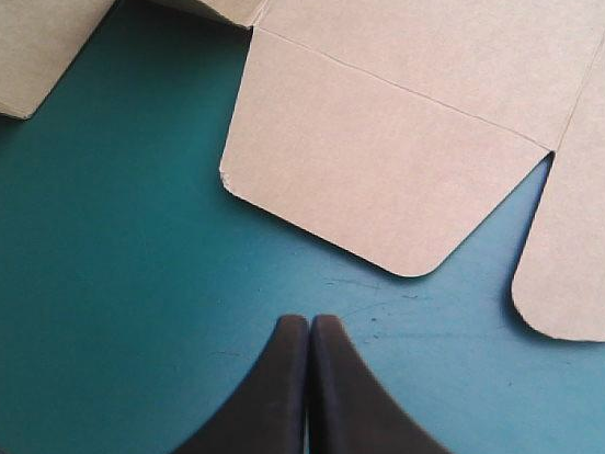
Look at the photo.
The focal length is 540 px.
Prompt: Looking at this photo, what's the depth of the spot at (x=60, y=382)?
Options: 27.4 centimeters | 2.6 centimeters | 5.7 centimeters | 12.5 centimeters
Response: 27.4 centimeters

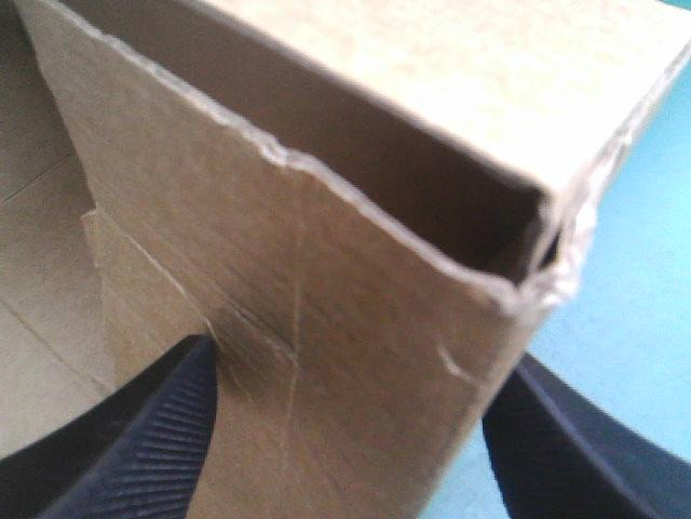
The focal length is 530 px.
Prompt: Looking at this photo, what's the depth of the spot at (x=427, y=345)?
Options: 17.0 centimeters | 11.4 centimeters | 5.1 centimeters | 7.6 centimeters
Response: 7.6 centimeters

